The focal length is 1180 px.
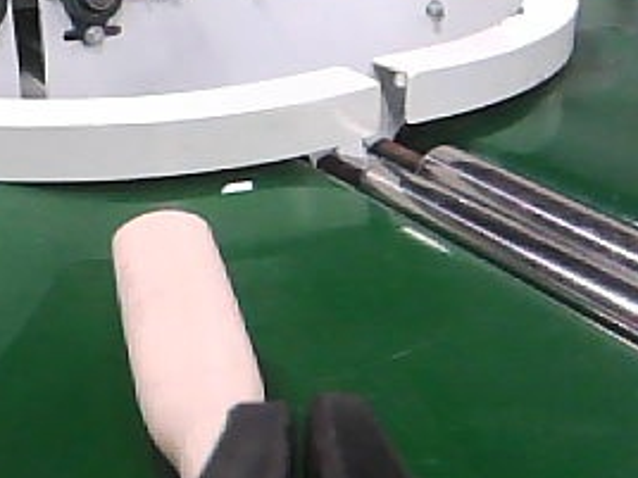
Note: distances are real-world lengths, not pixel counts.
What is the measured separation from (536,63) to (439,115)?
0.094 meters

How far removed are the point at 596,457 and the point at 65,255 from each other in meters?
0.257

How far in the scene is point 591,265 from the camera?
1.801 feet

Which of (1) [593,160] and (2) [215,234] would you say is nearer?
(2) [215,234]

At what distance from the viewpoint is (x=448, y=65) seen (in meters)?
0.688

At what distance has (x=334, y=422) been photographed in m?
0.117

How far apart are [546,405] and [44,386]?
0.615ft

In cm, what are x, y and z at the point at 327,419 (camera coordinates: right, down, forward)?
(0.1, 1.8, 12.0)

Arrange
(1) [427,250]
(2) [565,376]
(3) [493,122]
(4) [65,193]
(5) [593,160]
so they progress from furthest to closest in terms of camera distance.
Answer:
(3) [493,122] > (5) [593,160] > (4) [65,193] > (1) [427,250] > (2) [565,376]

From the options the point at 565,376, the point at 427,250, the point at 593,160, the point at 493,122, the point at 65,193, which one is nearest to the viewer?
the point at 565,376

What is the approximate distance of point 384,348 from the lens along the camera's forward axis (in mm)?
477

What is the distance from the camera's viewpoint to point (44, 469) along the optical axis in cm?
40.2

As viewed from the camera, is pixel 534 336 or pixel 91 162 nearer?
pixel 534 336

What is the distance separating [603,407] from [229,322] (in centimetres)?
15.1

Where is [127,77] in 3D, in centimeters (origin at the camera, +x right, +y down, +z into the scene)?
(-18.5, -15.7, 113.5)

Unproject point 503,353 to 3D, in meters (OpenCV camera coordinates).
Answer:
(0.074, 0.046, 0.476)

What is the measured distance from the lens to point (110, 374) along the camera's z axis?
1.493 ft

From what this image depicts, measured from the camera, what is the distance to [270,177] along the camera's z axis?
63.4cm

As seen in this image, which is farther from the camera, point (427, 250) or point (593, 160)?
point (593, 160)

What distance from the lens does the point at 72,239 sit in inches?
21.95

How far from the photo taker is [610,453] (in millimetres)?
416

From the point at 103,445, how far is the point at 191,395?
8.6 centimetres

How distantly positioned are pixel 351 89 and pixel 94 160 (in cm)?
14.7
